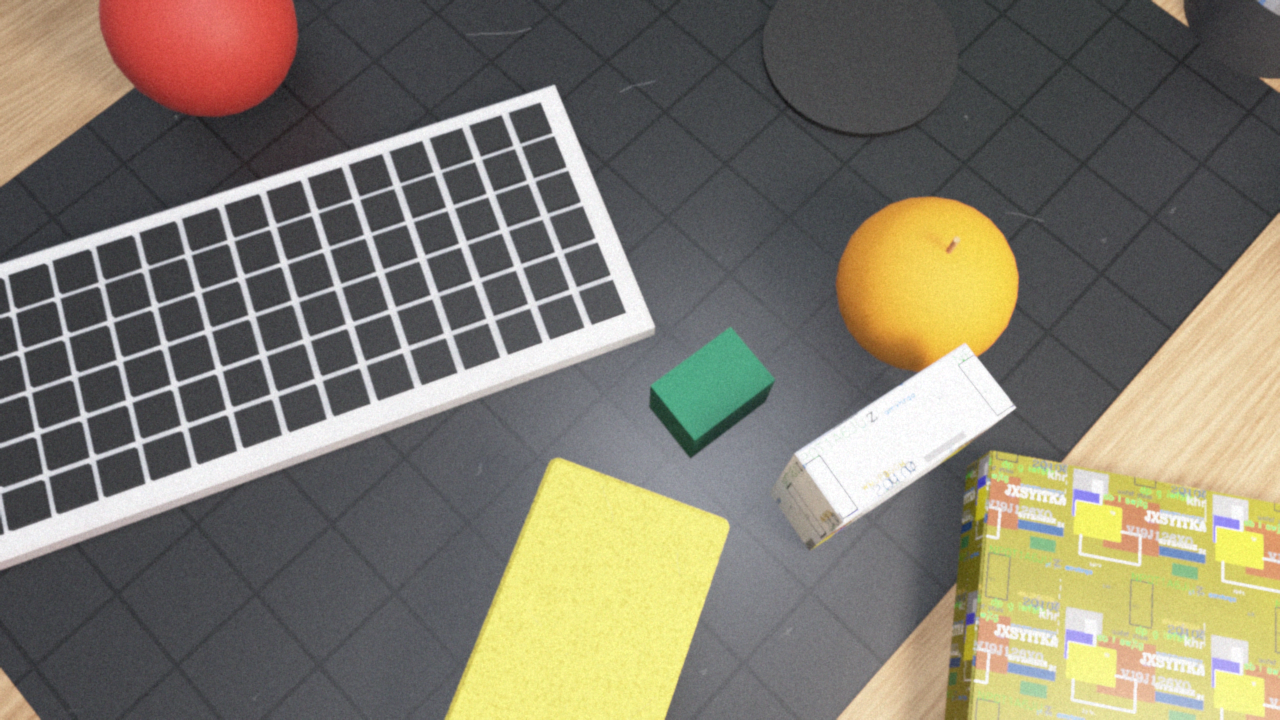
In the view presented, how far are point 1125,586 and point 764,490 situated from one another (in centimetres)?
14.2

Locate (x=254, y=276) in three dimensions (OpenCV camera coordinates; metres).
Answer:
(-0.167, -0.036, 0.437)

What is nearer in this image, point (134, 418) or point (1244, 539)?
point (1244, 539)

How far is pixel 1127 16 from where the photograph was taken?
50.4 centimetres

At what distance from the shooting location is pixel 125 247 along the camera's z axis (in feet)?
1.45

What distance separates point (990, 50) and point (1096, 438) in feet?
0.65

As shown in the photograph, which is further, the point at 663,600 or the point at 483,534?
the point at 483,534

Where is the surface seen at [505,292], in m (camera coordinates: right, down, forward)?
(-0.058, -0.029, 0.436)

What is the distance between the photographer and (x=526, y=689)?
1.198ft

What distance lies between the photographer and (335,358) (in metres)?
0.42

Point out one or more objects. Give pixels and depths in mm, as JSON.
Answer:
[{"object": "block", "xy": [710, 392], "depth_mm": 406}, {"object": "keyboard", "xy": [299, 318], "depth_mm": 434}]

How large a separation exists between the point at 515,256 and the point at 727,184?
4.18 inches

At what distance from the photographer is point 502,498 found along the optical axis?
42.4cm

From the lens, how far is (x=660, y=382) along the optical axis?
1.337 ft

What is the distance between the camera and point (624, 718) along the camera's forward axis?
0.36 m

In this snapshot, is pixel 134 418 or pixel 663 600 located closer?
pixel 663 600

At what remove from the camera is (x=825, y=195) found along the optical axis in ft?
1.54

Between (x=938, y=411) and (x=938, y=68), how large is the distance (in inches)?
8.15
